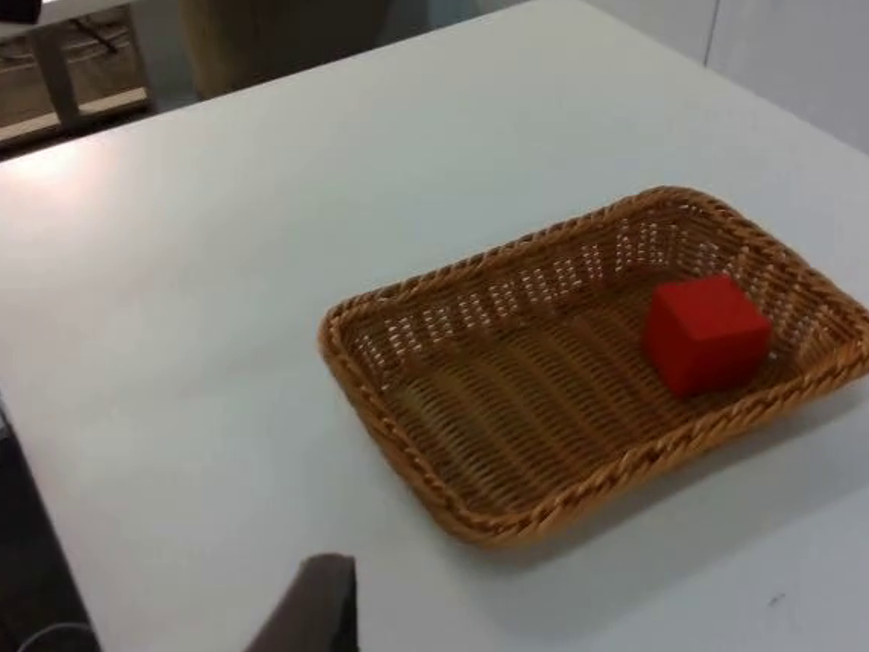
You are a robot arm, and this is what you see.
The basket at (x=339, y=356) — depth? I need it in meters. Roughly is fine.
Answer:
About 0.52m.
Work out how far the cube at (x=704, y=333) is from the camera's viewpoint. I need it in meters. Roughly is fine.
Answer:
About 0.53m.
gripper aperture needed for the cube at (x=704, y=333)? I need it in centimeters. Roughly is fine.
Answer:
About 7cm.
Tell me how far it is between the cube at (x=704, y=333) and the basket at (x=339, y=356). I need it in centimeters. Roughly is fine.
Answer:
About 21cm.
